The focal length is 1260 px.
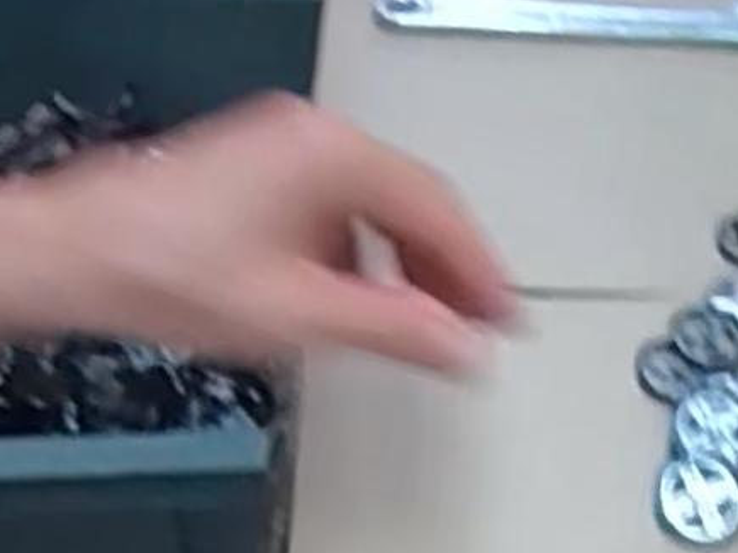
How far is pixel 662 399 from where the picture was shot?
0.42 metres

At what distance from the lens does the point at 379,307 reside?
0.34m

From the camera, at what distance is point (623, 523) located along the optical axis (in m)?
0.38

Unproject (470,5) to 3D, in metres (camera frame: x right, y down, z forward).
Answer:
(0.047, -0.127, 0.584)

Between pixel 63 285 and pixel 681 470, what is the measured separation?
0.616 ft

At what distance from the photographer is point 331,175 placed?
32.9cm

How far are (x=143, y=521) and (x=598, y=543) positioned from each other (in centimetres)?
20.9

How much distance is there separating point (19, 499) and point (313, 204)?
23.6cm

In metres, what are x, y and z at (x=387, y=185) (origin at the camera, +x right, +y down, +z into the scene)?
(0.005, -0.024, 0.335)

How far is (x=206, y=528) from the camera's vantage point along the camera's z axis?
518 millimetres

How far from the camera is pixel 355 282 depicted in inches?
13.60

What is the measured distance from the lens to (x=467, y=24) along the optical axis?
58.8 centimetres

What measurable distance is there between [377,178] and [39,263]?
0.08 m

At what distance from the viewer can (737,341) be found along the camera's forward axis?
42.5cm

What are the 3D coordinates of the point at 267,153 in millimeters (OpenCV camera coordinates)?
(-25, -32, 329)

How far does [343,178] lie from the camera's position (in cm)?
33.1
